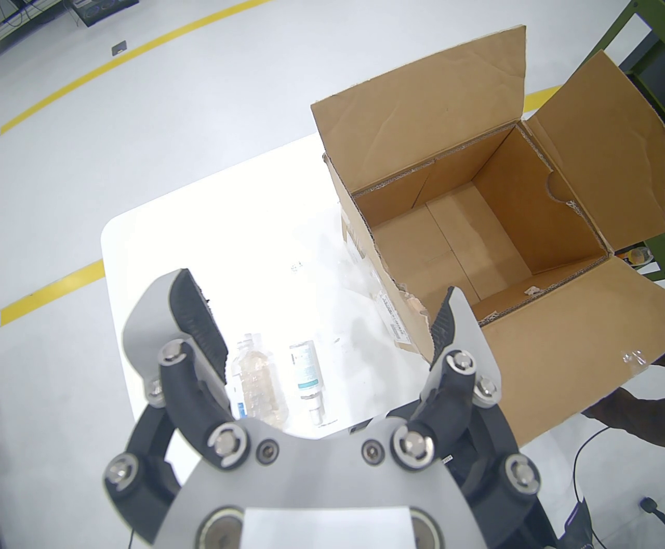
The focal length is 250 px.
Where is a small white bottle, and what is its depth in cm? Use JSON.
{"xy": [303, 353], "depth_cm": 43.9}
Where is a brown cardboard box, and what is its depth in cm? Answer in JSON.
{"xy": [451, 191], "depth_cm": 50.2}
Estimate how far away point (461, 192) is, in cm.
50.0
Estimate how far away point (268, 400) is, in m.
0.423
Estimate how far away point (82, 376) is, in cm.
111.5
